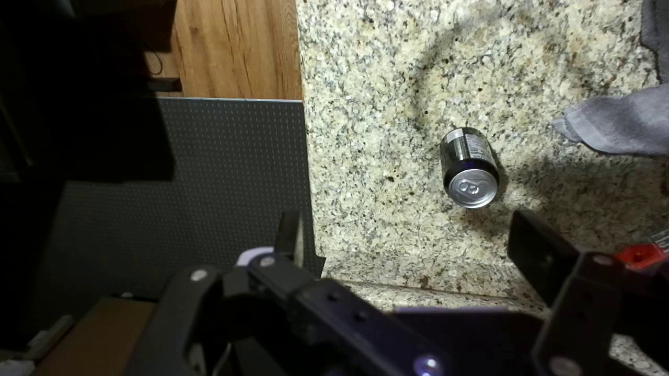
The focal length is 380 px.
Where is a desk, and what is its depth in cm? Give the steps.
Location: (376, 131)
Edges: (308, 158), (644, 158)
Apparent size = 644 − 308 = 336 px
Physical size ≈ 46.9 cm
Depth = focal length × physical size / apparent size = 380 × 46.9 / 336 = 53.0 cm
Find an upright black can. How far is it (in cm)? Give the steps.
Location: (470, 168)
Edges: (441, 171), (498, 163)
Apparent size = √((498 − 441)² + (171 − 163)²) = 58 px
Physical size ≈ 6.7 cm
Depth = focal length × physical size / apparent size = 380 × 6.7 / 58 = 43.9 cm
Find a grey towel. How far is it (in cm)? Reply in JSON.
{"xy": [627, 124], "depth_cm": 44.3}
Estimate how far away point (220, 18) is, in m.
1.369
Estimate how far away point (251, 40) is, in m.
1.390
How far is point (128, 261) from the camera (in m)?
2.163
